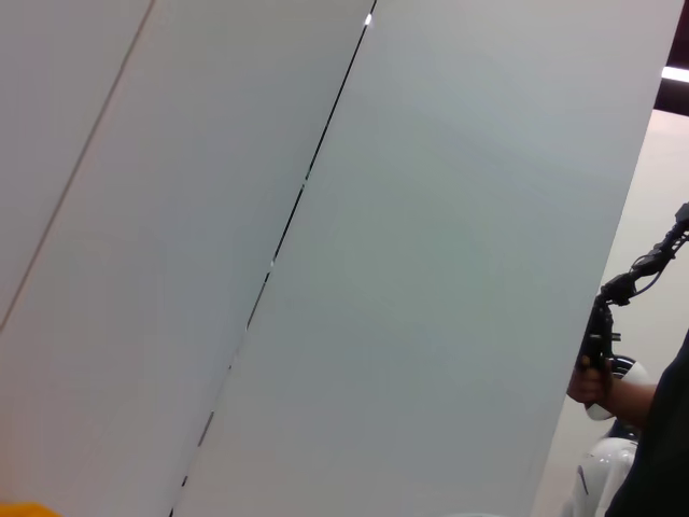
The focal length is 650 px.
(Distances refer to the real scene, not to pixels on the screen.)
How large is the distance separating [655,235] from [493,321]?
213.8cm

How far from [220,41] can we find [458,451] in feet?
1.736

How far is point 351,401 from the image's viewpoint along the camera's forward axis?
0.809 m

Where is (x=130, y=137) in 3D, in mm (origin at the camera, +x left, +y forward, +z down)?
(160, 514, -97)

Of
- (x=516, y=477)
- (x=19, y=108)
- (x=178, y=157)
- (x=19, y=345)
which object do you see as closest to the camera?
(x=19, y=108)

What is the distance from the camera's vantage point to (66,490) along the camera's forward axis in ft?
1.944

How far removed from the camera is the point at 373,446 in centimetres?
79.7

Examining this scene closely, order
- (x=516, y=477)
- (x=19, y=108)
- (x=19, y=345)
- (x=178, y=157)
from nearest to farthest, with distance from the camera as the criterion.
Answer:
(x=19, y=108), (x=19, y=345), (x=178, y=157), (x=516, y=477)

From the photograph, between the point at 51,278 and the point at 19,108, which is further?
the point at 51,278

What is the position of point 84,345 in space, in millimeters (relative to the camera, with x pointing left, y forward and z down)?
(208, 546, 69)

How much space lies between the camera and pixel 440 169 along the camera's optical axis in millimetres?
836

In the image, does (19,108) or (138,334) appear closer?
(19,108)

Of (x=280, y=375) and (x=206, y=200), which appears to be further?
(x=280, y=375)

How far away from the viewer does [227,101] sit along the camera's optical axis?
62.0 cm

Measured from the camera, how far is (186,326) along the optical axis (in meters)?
0.690

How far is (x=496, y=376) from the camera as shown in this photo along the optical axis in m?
0.795

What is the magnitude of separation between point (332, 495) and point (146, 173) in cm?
45.9

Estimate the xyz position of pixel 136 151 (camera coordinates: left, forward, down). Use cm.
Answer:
(15.9, 52.4, -8.7)

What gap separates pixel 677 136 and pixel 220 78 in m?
2.612

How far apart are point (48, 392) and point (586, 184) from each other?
64.4 cm

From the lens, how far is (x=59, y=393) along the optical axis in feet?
1.760

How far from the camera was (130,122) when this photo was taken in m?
0.508

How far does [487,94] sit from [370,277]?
278 millimetres
